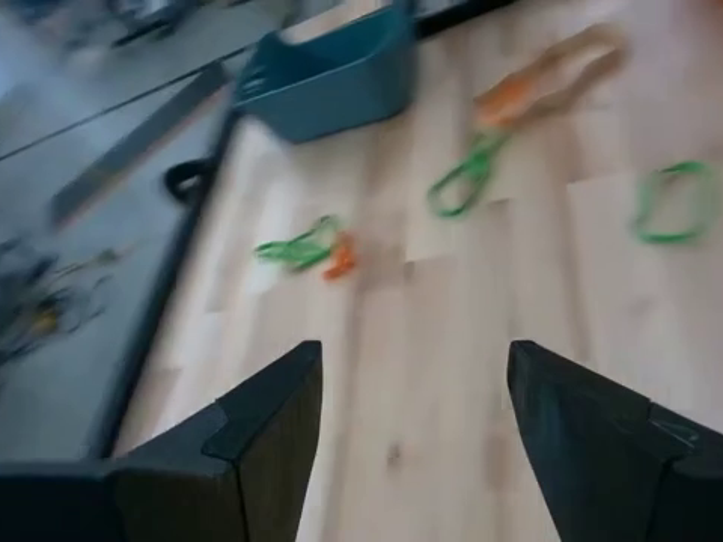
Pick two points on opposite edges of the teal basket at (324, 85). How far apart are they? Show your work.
True size ≈ 20.9 cm
Edge pixels: (237, 100), (414, 56)
Size in the image = √((414 − 237)² + (100 − 56)²) = 182 px
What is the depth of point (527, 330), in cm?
32.2
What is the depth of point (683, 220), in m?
0.313
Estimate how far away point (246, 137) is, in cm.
63.9
